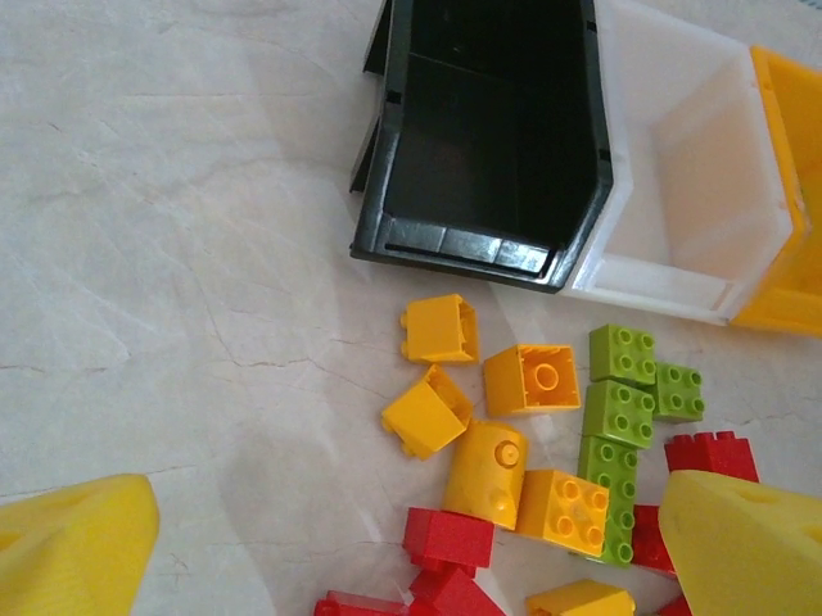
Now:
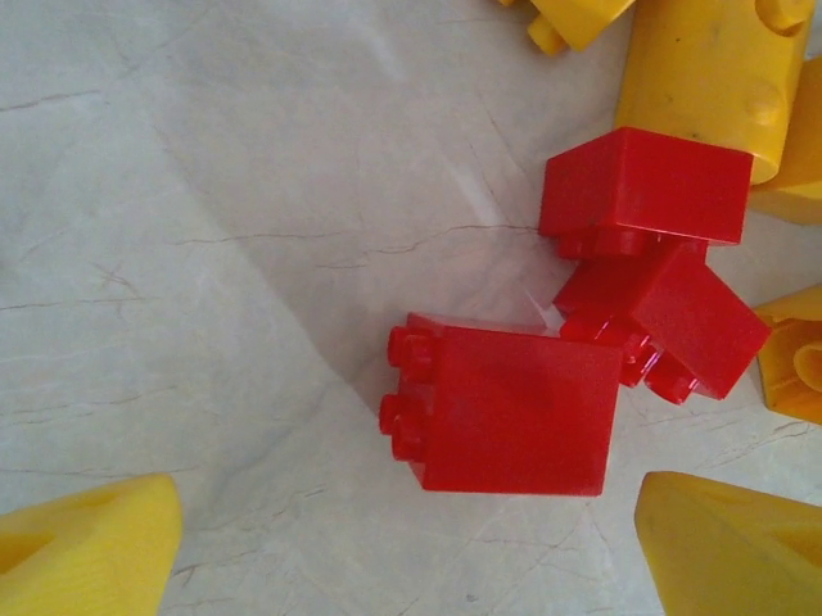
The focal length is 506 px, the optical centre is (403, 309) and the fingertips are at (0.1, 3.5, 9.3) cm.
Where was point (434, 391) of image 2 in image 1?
out of view
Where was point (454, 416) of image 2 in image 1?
out of view
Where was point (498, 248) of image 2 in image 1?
[380, 554]
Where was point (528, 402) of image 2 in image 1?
out of view
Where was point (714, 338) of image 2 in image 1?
out of view
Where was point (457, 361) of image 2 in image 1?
out of view
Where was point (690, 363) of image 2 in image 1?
out of view
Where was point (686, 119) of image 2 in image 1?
[468, 501]
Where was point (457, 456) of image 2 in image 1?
out of view
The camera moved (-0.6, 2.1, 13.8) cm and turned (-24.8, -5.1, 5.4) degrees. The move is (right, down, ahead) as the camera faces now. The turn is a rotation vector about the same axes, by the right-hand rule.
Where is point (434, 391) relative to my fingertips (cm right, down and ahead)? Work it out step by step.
In image 1: out of view, so can't triangulate
Depth by eye ≈ 9.3 cm
Right of the camera = (x - centre x) × depth / focal length = (434 - 403) × 9.3 / 506 = 0.6 cm
Down from the camera = (y - centre y) × depth / focal length = (391 - 309) × 9.3 / 506 = 1.5 cm
Offset = (right, down, depth) - fingertips = (0.6, 1.5, 9.3) - (0.1, 3.5, 9.3) = (0.5, -2.0, 0.0) cm
Between the fingers? maybe
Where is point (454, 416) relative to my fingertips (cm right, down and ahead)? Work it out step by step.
In image 1: out of view, so can't triangulate
Depth by eye ≈ 9.4 cm
Right of the camera = (x - centre x) × depth / focal length = (454 - 403) × 9.4 / 506 = 0.9 cm
Down from the camera = (y - centre y) × depth / focal length = (416 - 309) × 9.4 / 506 = 2.0 cm
Offset = (right, down, depth) - fingertips = (0.9, 2.0, 9.4) - (0.1, 3.5, 9.3) = (0.8, -1.5, 0.1) cm
Between the fingers? maybe
